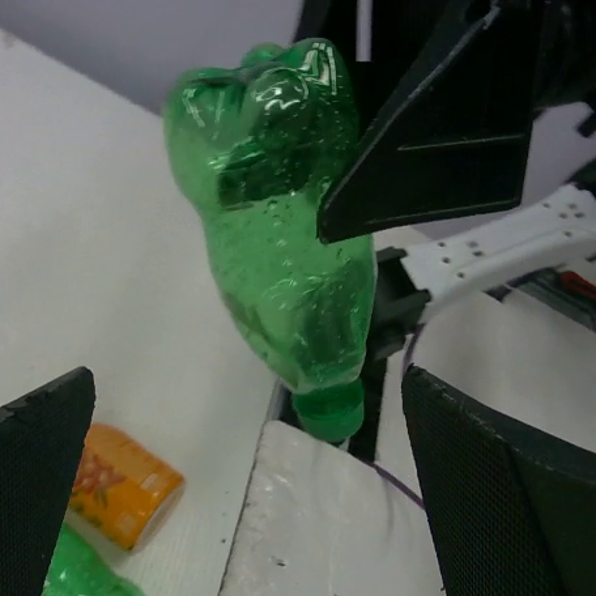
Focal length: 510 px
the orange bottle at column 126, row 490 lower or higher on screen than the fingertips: lower
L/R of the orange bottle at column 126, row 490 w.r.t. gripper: left
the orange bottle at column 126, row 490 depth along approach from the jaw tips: 2.4 in
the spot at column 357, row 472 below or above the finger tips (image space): below
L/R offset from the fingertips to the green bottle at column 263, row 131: right: 0.3 in
